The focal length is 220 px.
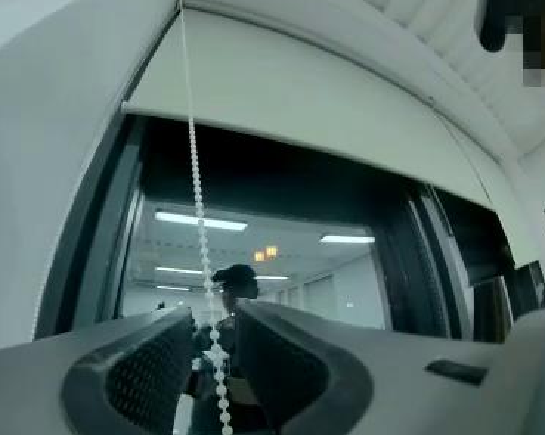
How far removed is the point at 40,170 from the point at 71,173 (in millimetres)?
78

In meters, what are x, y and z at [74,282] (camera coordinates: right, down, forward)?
(-0.247, 0.093, 0.210)

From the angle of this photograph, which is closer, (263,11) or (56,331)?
(56,331)

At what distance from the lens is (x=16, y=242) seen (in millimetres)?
121

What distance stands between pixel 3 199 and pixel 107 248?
0.571ft

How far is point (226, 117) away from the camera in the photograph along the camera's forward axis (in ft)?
1.325

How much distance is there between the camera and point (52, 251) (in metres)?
0.189

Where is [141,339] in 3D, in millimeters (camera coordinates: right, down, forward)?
(-43, 45, 64)

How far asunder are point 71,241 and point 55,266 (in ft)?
0.131

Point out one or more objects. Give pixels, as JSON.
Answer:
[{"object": "white bead chain", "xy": [194, 179]}, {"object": "dark window", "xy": [254, 251]}, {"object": "rolled-down white blind", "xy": [327, 102]}]

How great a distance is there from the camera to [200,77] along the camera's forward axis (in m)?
0.441

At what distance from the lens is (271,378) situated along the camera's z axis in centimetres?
8.3

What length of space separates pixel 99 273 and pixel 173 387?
0.810ft

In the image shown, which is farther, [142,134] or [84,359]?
[142,134]

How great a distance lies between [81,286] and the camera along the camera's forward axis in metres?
0.223

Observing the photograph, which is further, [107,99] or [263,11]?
[263,11]

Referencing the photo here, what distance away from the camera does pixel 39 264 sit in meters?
0.162

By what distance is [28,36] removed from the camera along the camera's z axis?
0.238 feet
